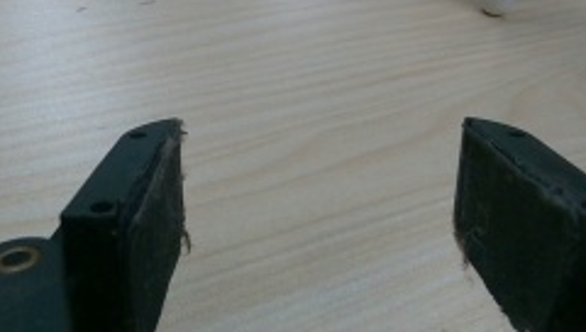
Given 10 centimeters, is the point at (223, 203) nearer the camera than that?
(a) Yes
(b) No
(b)

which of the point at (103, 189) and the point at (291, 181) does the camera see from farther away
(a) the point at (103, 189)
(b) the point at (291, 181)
(b)

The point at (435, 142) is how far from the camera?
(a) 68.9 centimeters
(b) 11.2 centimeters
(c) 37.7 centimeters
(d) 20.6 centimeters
(d)

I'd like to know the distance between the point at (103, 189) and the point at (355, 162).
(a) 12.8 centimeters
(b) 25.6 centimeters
(a)

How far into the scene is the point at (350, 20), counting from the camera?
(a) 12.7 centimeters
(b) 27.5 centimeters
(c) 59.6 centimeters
(b)

